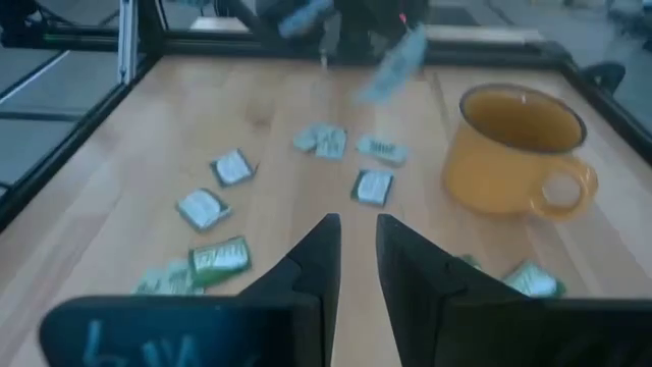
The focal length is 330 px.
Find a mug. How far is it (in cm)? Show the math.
Location: (522, 132)
Edges: (517, 213), (529, 89)
Size in pixels = √((529 - 517)² + (213 - 89)²) = 125 px
Actual size ≈ 13.0 cm
Depth = focal length × actual size / size in pixels = 330 × 13.0 / 125 = 34.3 cm
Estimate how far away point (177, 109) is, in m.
0.473
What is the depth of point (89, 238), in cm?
31.1
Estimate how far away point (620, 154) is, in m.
0.420
